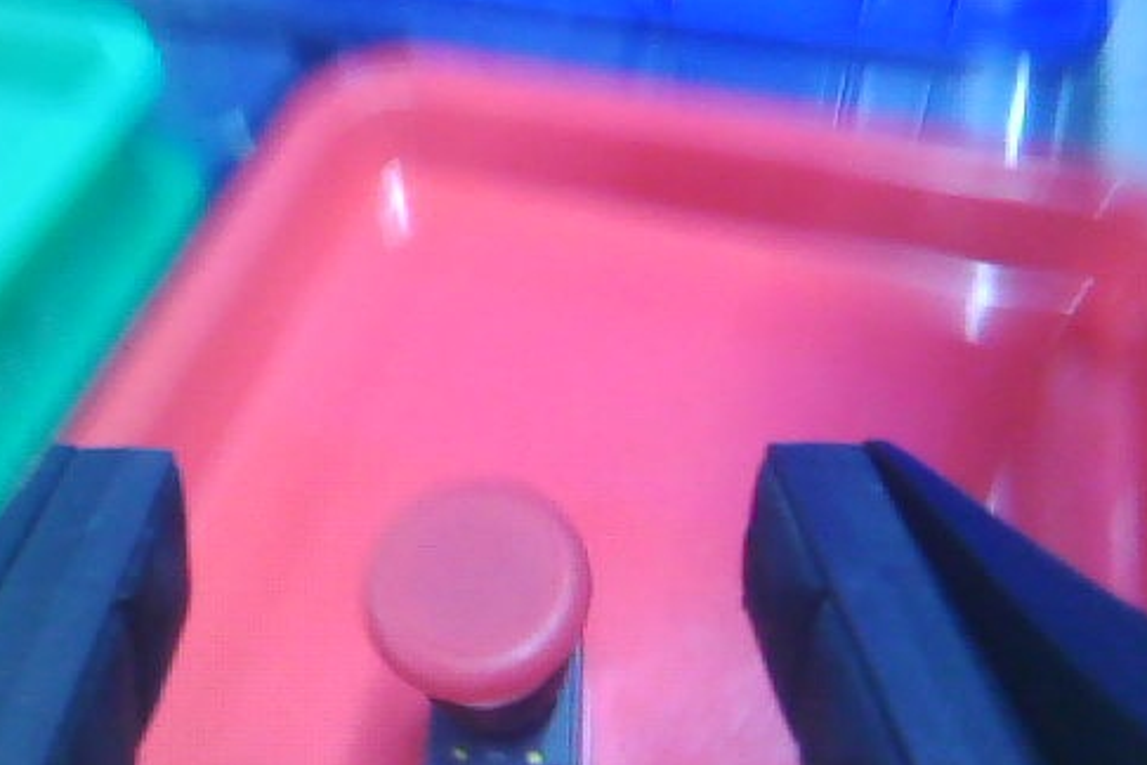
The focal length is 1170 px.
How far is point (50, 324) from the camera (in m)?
0.35
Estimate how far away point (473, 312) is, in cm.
33.2
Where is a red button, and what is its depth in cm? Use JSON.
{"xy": [477, 598], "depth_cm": 18.9}
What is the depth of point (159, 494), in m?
0.10
